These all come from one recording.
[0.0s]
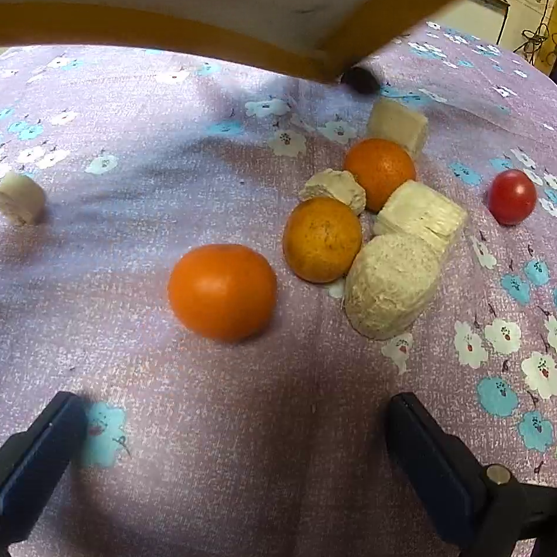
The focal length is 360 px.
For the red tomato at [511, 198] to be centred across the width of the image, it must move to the left.
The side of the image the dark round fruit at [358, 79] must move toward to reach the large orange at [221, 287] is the left.
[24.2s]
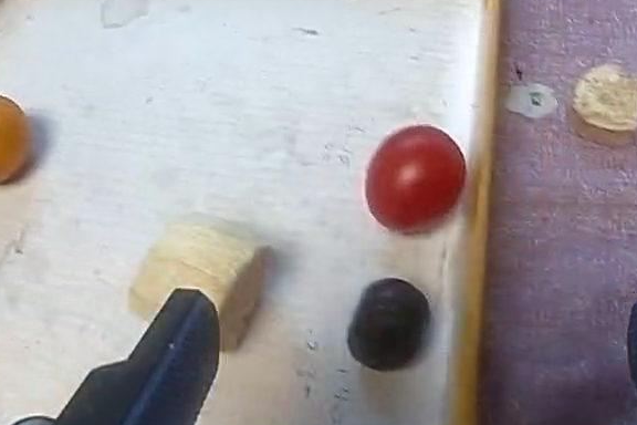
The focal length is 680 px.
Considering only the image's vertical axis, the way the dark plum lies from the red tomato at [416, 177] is down.
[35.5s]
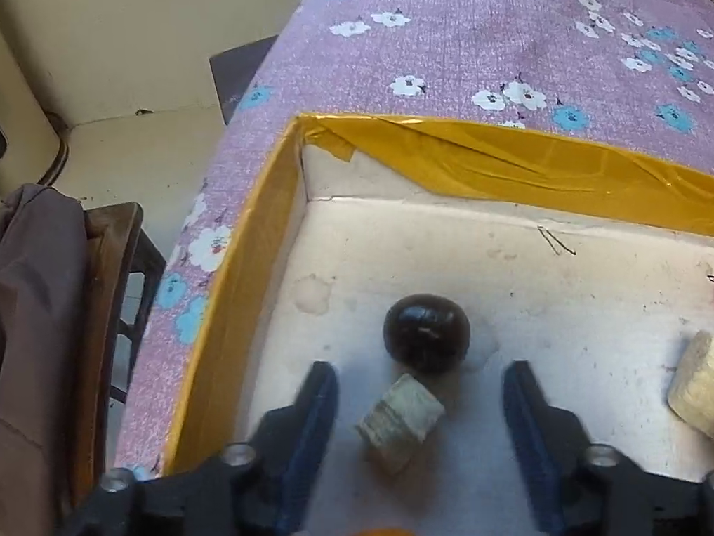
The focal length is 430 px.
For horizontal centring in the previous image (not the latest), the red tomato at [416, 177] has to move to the left.
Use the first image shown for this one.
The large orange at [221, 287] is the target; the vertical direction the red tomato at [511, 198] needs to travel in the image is down.
